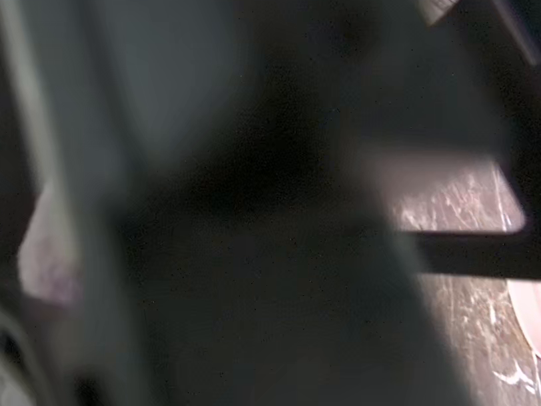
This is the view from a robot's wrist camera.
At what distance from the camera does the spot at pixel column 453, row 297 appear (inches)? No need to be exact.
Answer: roughly 13 in
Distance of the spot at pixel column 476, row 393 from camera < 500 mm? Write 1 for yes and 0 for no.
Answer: 1
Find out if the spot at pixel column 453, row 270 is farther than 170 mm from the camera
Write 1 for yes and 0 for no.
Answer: 0
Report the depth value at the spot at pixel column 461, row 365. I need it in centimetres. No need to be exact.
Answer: roughly 31 cm
